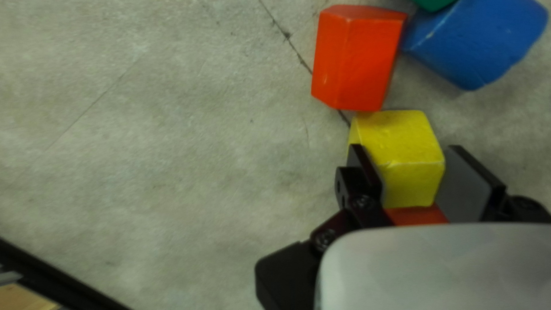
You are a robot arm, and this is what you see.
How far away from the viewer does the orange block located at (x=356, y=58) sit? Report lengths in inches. 5.1
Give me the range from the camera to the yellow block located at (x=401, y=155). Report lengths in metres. 0.156
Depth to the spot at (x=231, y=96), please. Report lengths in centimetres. 18.2
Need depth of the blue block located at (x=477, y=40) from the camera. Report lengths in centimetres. 12.7
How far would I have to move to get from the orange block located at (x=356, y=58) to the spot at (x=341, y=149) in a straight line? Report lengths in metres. 0.079
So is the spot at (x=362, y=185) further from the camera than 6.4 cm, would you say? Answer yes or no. Yes
